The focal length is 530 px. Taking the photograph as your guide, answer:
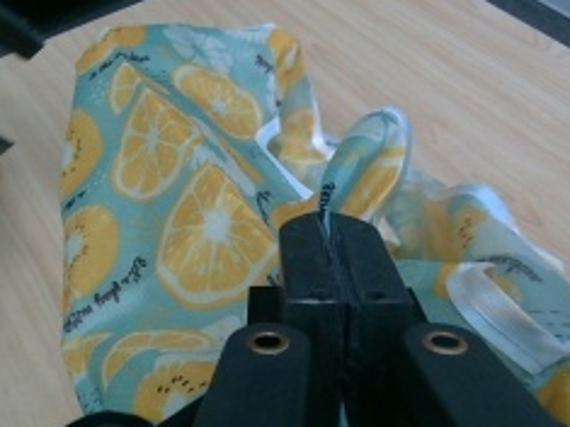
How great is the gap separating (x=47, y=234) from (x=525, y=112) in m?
0.383

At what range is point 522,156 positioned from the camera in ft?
1.336

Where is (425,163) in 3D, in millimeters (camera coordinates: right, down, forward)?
(106, -38, 402)

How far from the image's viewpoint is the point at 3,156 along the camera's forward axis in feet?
1.339

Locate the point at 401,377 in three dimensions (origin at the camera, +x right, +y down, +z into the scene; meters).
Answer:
(0.016, 0.022, 0.070)

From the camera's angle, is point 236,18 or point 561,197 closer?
point 561,197

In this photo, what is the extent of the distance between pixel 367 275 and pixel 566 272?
31.3cm

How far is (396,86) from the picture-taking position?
45.5cm

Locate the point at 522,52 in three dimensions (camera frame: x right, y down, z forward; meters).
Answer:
(0.216, -0.147, 0.484)

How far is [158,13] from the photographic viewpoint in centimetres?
51.9

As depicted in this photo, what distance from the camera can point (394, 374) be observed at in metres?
0.076

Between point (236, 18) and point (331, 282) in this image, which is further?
point (236, 18)

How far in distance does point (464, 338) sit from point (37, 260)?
0.339 m

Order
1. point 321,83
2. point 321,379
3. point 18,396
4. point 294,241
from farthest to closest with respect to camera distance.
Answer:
point 321,83 → point 18,396 → point 294,241 → point 321,379

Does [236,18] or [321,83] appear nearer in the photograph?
[321,83]

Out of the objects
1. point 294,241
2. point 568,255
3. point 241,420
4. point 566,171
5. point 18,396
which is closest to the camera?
point 241,420

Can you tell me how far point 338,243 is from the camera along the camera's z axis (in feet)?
0.339

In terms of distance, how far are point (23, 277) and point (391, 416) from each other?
1.068 feet

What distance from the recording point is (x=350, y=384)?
0.264ft

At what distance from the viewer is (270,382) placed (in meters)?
0.063

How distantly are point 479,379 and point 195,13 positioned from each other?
1.696ft

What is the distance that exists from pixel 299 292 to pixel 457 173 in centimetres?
34.2

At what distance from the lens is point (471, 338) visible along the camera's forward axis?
2.81 inches
